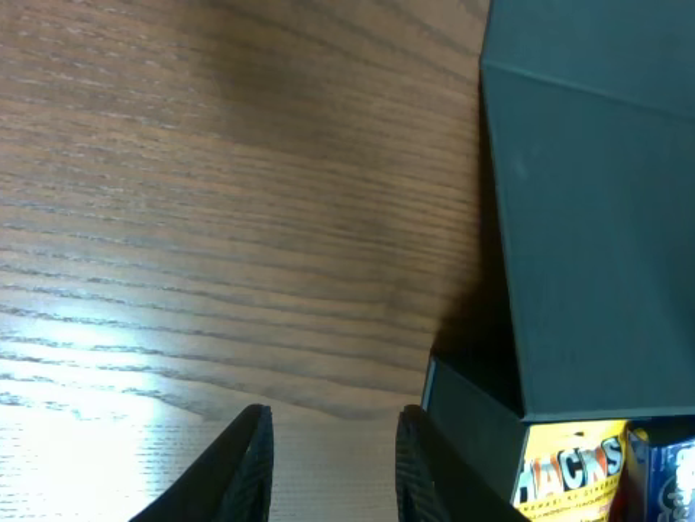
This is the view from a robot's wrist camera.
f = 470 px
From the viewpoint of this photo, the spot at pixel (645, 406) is 22.7 cm away.
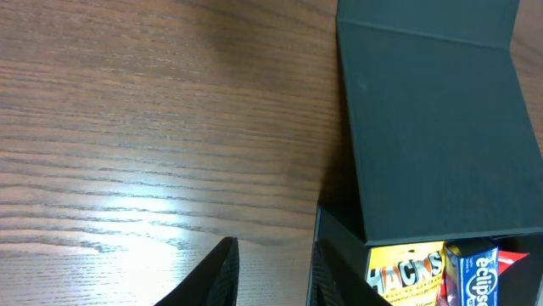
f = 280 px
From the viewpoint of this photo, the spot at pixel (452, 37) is 26.5 cm away.
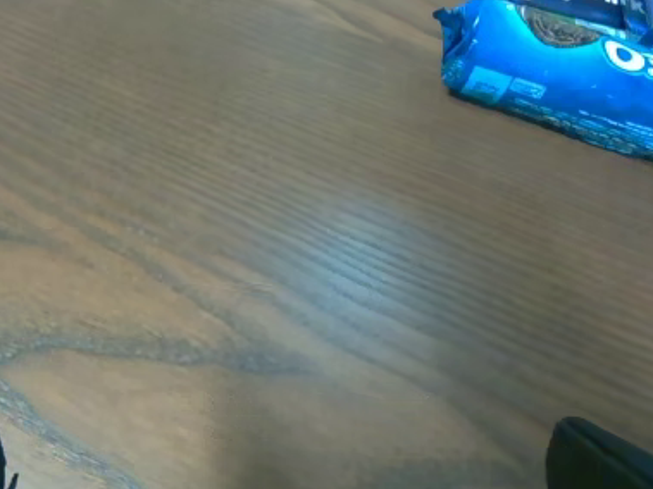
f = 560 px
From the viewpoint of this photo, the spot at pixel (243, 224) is 22.4 cm away.
